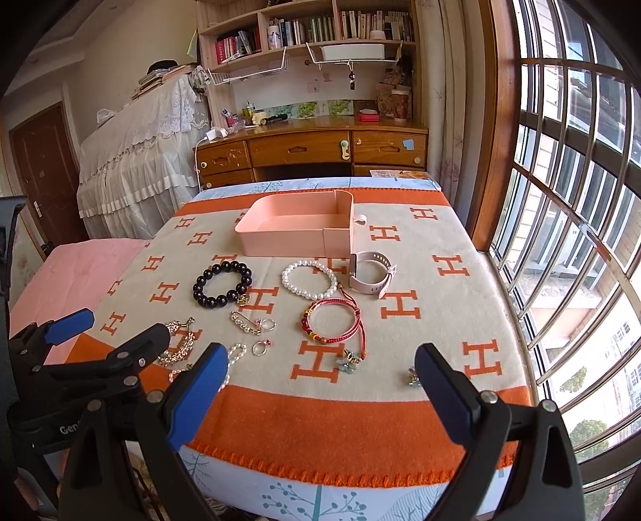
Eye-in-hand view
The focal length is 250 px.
How far does the spot at column 392, row 217 lie from the point of view of this shot in inches? Just the number.
Answer:
16.5
Please tell me the depth of the spot at column 262, row 193 as seen from the camera. In inches, please. Just the number.
Answer:
22.0
Estimate the depth separation of the spot at column 233, row 449 relative to the spot at column 184, row 385. In inches, please. Just the number.
Answer:
3.8
Which is the more faraway one, the spot at column 440, row 164 or the spot at column 450, row 113?
Answer:
spot at column 440, row 164
How far away does the spot at column 285, row 210 sit from the point where this was shot in inches? Just the number.
Answer:
17.6
How much distance lies between the spot at column 440, row 164 and the spot at column 233, row 449, point to point in inches? Just the number.
Answer:
45.6
